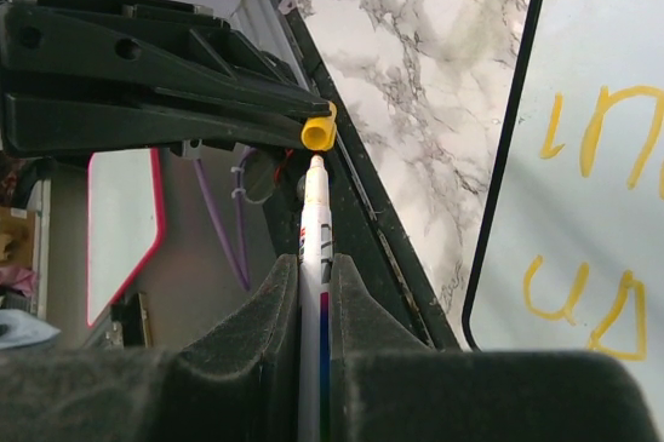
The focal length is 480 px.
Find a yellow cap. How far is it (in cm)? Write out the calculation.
Pixel: (319, 131)
Edges: (303, 126), (336, 126)
Span in the image = 336 − 303 = 33 px
Physical span ≈ 1.4 cm
Depth = focal length × physical span ÷ span in the image = 480 × 1.4 ÷ 33 = 20.4 cm
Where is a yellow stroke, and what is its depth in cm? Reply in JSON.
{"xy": [629, 282], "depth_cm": 20.6}
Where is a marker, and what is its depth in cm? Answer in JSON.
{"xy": [310, 276], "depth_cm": 13.1}
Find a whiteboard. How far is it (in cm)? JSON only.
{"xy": [599, 257], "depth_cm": 21.4}
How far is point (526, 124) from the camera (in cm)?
22.7
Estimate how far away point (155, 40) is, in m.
0.211
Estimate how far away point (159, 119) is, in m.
0.196
